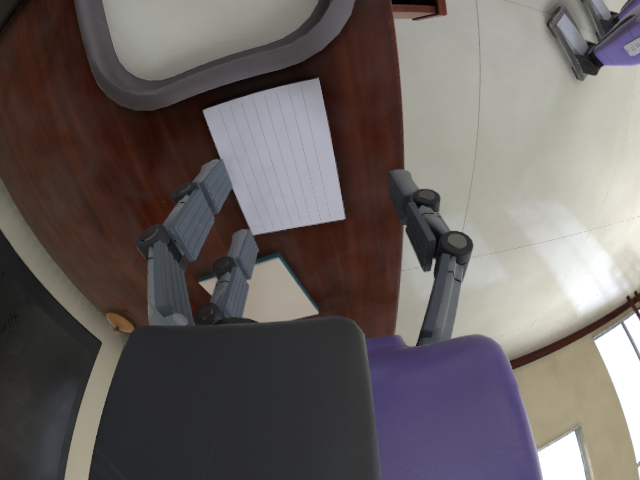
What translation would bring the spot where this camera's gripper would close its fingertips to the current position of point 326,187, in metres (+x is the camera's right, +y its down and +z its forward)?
(0.008, -0.018, 0.030)

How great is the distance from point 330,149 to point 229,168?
0.070 metres

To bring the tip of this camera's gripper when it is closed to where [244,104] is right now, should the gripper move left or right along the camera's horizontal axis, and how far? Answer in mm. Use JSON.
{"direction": "left", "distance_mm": 42}

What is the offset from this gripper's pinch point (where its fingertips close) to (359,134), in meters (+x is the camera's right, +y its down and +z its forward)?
(0.030, -0.051, 0.011)

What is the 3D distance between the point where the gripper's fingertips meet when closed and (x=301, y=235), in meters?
0.069

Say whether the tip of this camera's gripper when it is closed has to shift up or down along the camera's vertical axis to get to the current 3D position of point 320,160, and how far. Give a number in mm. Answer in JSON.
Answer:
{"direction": "up", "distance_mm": 34}

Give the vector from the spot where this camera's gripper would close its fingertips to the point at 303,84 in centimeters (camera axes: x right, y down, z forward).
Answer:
(-0.6, -7.2, -1.7)

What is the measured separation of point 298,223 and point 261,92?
0.331ft

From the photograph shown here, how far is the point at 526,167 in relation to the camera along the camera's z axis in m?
0.589

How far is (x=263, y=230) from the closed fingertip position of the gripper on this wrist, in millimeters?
68

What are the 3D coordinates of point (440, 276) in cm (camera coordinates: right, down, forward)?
(4.3, 1.3, 8.8)

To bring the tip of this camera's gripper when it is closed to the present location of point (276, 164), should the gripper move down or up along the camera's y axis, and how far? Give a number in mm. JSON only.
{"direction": "up", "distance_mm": 31}

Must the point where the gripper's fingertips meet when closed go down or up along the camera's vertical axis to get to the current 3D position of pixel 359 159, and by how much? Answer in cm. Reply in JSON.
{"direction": "up", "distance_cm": 3.7}

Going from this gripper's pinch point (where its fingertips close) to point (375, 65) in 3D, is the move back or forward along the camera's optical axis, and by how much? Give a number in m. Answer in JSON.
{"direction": "back", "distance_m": 0.019}

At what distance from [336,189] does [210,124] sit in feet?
0.319

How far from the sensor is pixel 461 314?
1066 millimetres

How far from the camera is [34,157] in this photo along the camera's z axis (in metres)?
0.142

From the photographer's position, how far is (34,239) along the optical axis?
0.716 ft

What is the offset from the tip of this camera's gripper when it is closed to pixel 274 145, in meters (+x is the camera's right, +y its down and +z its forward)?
(-0.025, -0.042, 0.008)

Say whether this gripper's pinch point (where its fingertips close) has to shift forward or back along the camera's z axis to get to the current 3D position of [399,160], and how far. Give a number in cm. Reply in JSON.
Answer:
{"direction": "forward", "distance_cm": 2.4}
